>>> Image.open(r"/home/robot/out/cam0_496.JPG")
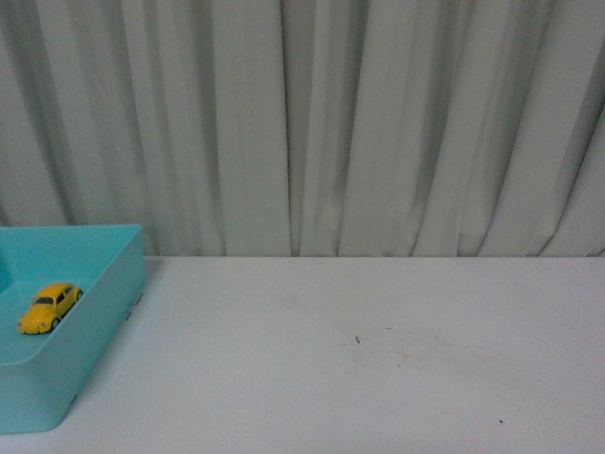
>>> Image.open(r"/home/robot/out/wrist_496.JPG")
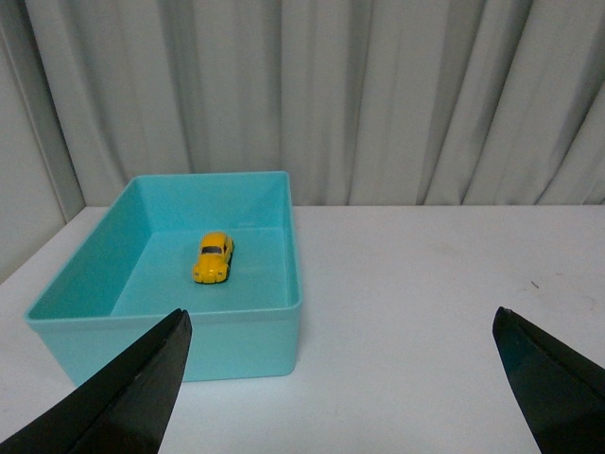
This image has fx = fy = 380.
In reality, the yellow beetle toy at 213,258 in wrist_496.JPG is 42 mm wide.
